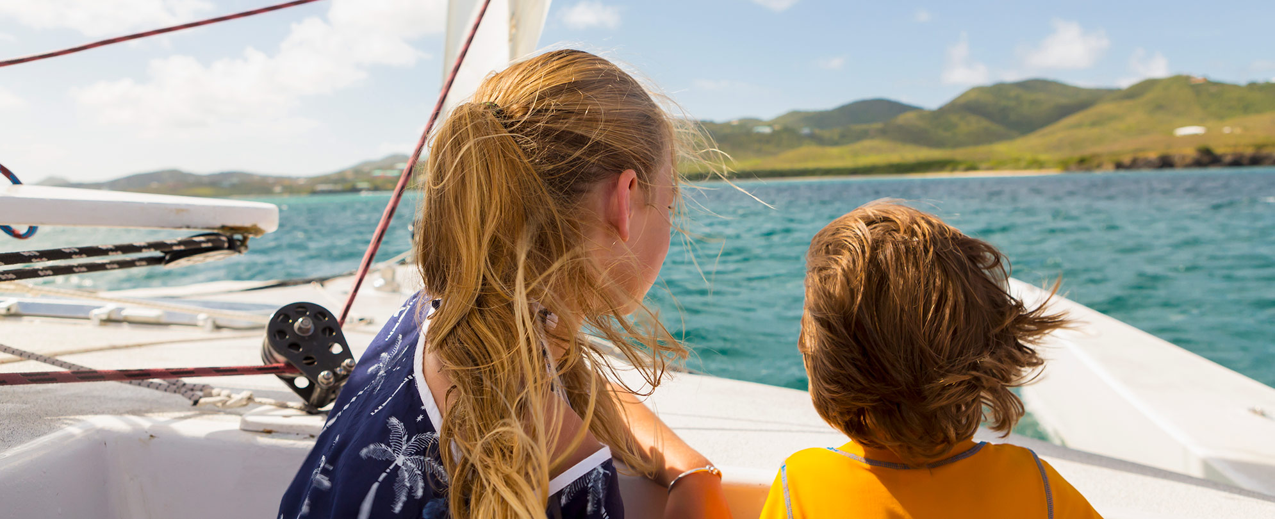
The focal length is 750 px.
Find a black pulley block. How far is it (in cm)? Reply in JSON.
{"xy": [309, 351], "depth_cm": 85.5}
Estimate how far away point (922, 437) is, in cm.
80.4
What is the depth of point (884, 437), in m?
0.81
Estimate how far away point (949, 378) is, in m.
0.80
